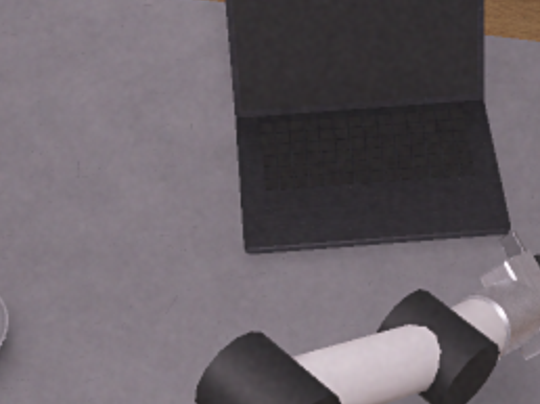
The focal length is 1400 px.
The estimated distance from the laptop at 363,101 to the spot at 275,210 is 21 cm.
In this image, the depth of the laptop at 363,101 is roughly 183 cm.
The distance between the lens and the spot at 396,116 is 182 cm.
